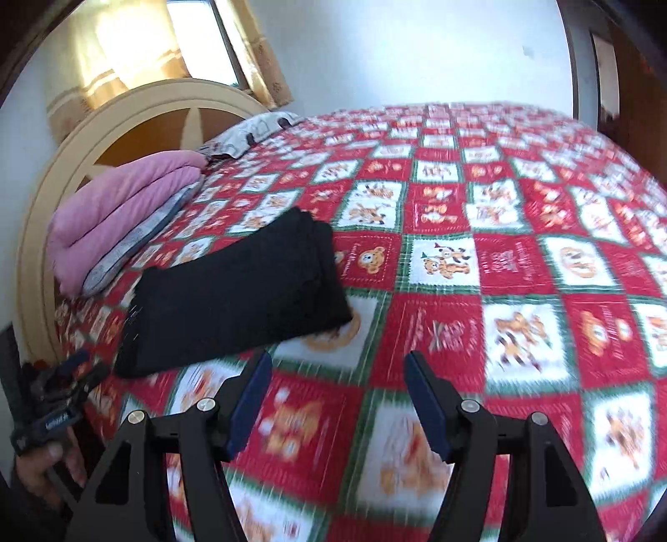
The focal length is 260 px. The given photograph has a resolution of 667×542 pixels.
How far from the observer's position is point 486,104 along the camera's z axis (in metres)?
0.84

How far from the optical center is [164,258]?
40.7cm

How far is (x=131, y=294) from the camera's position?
1.177 feet

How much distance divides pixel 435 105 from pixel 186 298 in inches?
47.75

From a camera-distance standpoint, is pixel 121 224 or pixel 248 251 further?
pixel 121 224

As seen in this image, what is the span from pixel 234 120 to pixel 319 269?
56.40 inches

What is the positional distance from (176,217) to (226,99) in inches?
39.13

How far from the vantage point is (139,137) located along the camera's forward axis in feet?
2.25

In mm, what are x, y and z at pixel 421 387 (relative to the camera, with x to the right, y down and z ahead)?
(33, 38, 89)

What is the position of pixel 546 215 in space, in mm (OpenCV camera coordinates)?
(277, -94, 243)

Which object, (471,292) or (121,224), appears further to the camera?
(121,224)

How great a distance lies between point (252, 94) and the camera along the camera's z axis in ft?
4.20

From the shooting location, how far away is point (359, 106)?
1.77 meters

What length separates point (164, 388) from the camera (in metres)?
0.21

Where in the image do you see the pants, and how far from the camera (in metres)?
(238,300), 0.237 metres

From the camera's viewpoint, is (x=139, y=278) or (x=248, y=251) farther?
(x=139, y=278)

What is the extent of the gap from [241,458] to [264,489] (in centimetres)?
3.1

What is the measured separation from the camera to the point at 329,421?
0.16m
